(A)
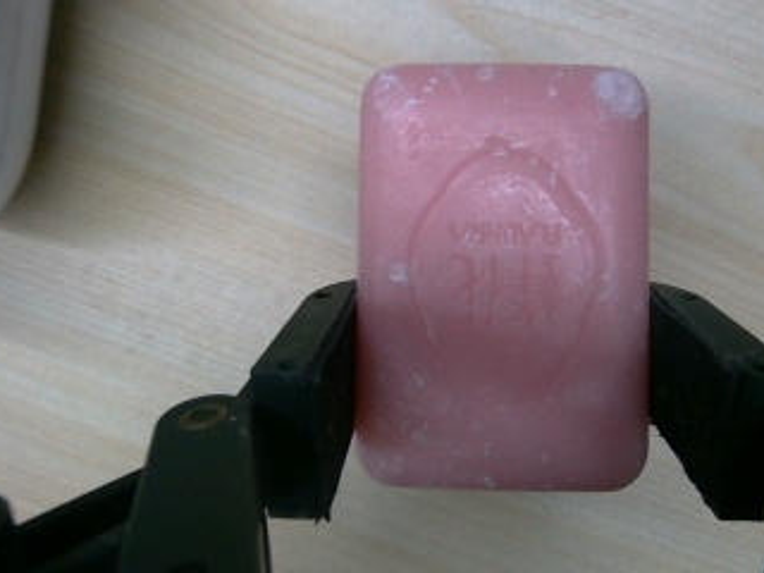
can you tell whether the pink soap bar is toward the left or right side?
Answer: right
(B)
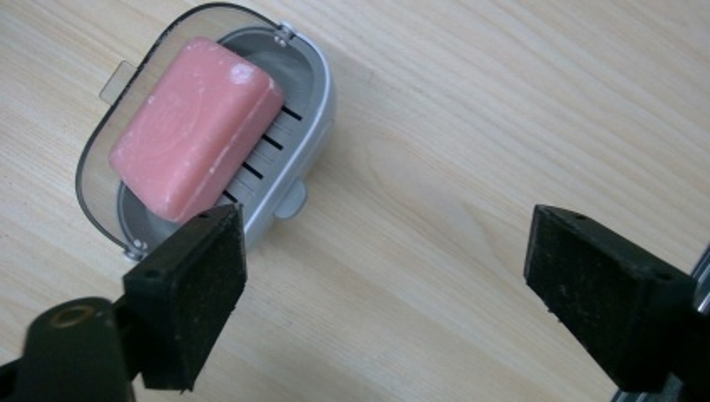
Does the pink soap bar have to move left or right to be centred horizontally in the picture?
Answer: right
